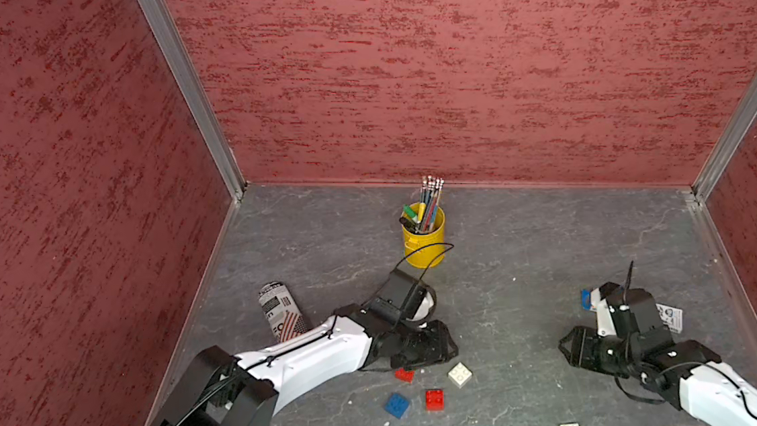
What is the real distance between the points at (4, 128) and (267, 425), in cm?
51.6
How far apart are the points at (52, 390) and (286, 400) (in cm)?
42.8
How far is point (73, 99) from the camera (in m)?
0.726
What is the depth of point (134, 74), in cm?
86.8
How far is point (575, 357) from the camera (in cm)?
77.4
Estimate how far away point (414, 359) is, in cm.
78.7
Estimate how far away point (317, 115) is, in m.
1.099
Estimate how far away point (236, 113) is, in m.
1.099
